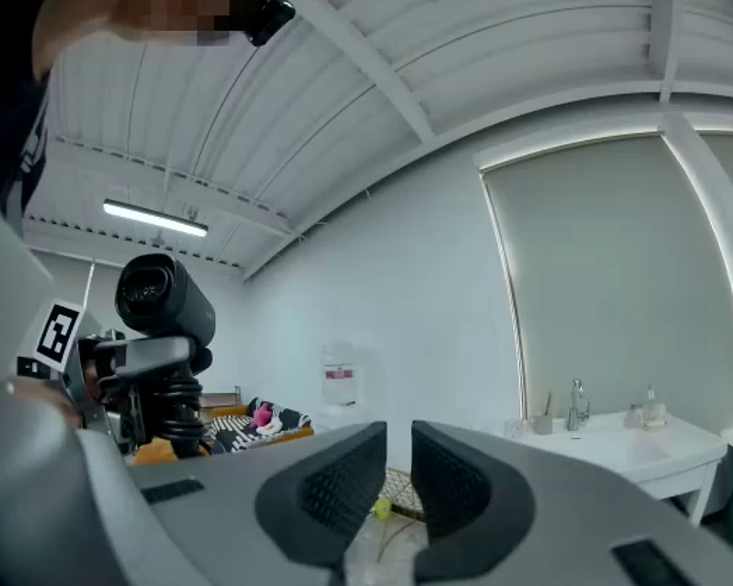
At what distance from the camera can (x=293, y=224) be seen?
8.485ft

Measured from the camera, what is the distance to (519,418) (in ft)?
2.75

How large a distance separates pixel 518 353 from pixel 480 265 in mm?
579

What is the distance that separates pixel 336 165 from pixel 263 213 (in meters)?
1.11

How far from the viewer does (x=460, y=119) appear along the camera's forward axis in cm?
125.4

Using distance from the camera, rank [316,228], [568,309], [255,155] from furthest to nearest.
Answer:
[316,228] → [255,155] → [568,309]

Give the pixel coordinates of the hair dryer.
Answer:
(158, 302)

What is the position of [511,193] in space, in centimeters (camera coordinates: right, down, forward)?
(101.3, -74.6, 124.8)

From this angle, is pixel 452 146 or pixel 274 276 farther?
pixel 274 276

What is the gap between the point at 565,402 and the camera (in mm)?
762

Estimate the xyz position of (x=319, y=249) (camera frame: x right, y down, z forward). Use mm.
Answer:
(-533, -492, 2394)

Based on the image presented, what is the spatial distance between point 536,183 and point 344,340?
184.7 centimetres

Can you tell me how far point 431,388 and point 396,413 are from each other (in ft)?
1.13

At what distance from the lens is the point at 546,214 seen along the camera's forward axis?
1062 millimetres

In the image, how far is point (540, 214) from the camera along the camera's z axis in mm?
1088

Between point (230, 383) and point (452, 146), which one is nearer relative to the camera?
point (452, 146)

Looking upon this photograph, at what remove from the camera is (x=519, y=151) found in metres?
1.19

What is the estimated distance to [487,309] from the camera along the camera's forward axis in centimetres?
109.1
